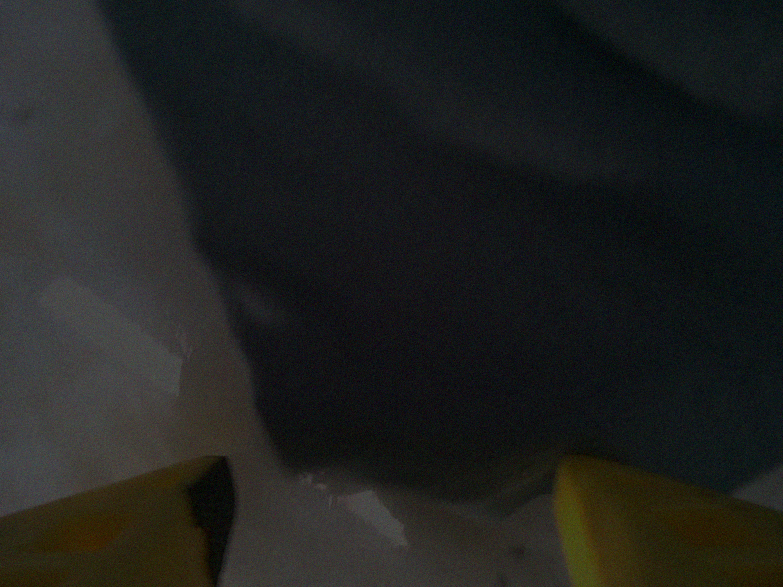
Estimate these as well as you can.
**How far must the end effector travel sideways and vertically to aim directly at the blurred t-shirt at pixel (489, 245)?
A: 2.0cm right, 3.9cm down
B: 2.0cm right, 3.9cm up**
B

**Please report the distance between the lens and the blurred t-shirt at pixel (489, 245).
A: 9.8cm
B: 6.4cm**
A

